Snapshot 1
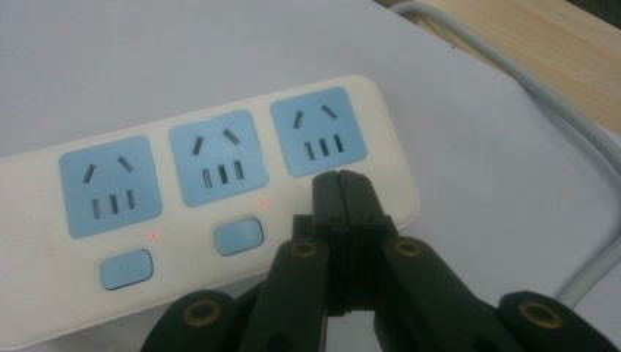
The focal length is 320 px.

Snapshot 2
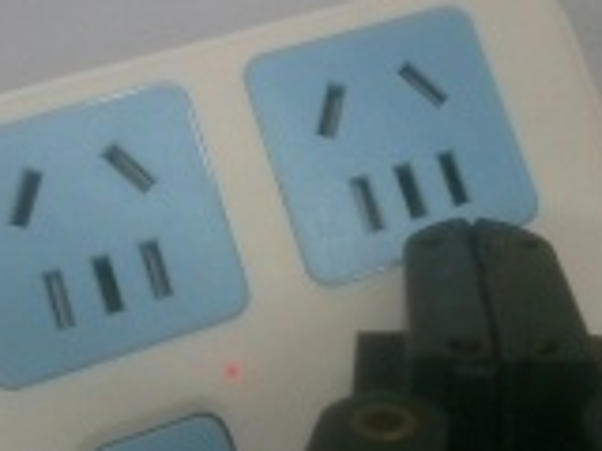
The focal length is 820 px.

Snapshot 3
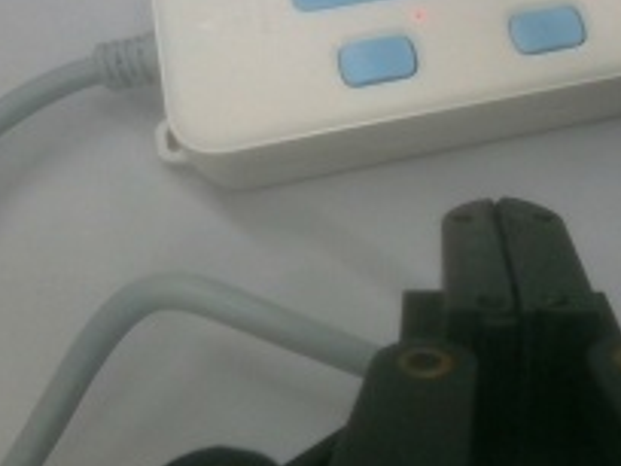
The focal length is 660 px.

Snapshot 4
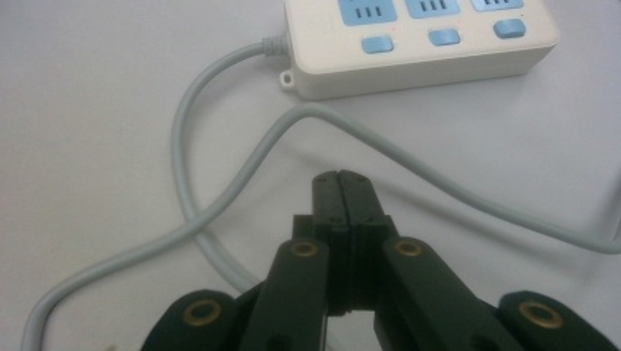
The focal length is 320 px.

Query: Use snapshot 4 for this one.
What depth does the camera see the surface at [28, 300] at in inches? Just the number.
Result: 6.5
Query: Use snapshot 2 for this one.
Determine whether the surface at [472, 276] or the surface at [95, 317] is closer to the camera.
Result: surface at [472, 276]
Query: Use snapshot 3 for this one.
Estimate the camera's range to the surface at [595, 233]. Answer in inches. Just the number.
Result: 6.6
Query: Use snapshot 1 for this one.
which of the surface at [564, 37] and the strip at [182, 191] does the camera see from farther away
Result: surface at [564, 37]
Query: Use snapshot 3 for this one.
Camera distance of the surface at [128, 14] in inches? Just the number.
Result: 7.8
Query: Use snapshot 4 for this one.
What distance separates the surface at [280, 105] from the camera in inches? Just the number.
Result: 8.2
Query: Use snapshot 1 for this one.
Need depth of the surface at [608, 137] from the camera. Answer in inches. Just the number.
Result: 6.5
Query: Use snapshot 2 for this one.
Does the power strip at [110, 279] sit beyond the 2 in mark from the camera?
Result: Yes.
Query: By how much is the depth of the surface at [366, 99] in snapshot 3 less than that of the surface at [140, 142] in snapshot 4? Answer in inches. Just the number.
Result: 1.8
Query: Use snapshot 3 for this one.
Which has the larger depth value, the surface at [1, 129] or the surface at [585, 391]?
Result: surface at [1, 129]
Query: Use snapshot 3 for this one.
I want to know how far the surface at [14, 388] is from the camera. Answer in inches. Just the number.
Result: 7.1
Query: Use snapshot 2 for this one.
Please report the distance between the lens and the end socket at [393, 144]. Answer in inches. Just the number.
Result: 4.4
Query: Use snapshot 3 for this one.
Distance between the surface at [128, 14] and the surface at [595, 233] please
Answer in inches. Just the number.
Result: 5.7
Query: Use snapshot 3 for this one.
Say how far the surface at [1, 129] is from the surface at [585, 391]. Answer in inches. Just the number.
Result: 6.3
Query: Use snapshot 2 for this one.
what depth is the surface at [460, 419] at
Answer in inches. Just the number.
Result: 3.0
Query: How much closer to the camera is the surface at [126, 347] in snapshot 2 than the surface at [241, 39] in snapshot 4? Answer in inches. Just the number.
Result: 4.6
